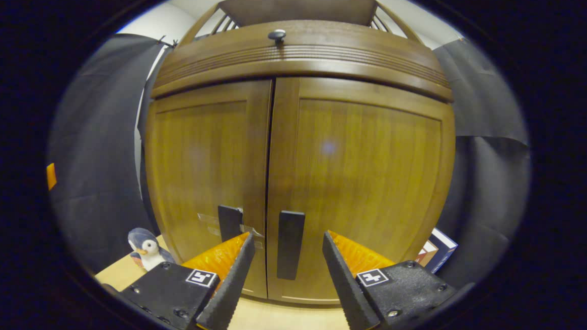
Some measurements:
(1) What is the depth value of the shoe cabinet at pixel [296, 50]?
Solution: 6.5 inches.
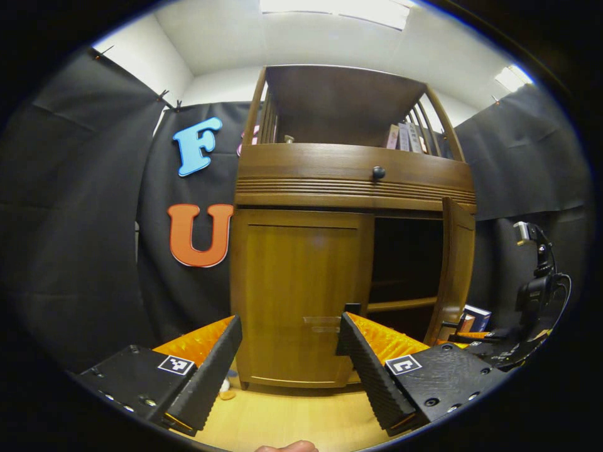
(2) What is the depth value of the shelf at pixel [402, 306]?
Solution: 13.0 inches.
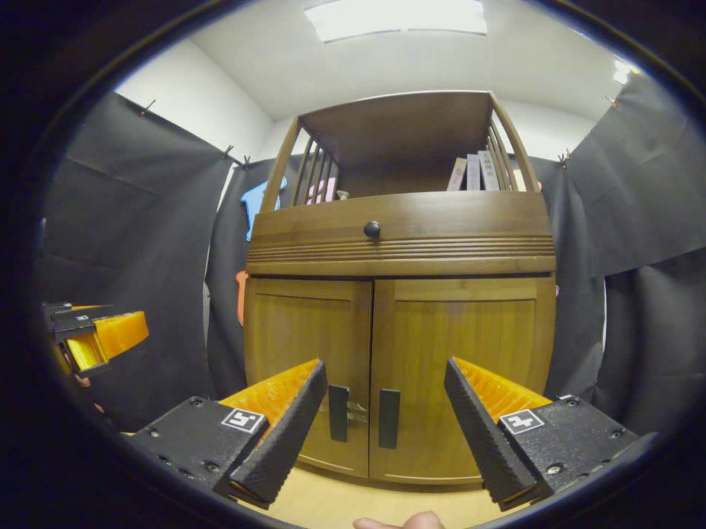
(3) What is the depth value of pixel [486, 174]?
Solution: 22.3 inches.
